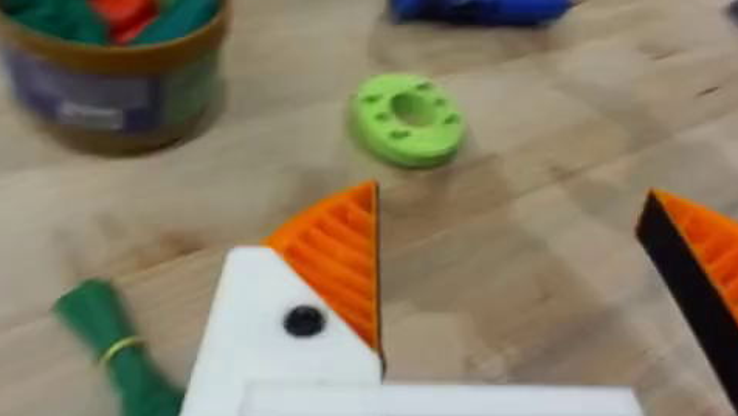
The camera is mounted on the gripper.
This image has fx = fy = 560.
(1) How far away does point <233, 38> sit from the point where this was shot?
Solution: 46.2cm
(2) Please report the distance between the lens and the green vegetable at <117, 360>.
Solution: 28.0cm
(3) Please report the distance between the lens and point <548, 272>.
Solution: 40.7cm
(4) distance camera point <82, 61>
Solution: 29.0cm
